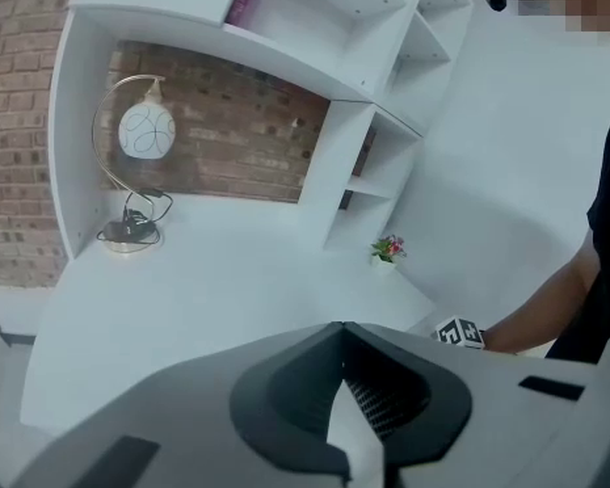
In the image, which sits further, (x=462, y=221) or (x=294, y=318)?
(x=462, y=221)

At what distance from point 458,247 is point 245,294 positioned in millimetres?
786

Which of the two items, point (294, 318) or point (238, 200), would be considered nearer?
point (294, 318)

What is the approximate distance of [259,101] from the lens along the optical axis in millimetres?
603

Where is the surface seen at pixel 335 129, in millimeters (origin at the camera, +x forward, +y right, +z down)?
(597, 93, -387)

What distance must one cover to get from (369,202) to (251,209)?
499 mm

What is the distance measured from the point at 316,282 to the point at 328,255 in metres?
0.167

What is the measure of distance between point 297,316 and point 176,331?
25.1 cm

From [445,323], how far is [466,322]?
0.149 ft

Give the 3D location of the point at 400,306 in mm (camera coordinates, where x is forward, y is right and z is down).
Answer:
(567, 293, 203)

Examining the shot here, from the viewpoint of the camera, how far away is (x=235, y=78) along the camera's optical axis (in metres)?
0.524

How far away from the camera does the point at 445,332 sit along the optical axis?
0.342m

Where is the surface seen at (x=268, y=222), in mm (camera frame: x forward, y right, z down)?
(790, -147, -85)

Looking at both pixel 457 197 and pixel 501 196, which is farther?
pixel 457 197

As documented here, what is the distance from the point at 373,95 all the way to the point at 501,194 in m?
0.592

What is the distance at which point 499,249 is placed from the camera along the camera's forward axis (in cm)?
52.3

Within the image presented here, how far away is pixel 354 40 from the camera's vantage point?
457 millimetres

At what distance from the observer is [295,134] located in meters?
0.732

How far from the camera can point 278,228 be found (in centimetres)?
77.0

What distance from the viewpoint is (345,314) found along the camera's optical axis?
0.493m

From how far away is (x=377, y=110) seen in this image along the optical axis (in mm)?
466
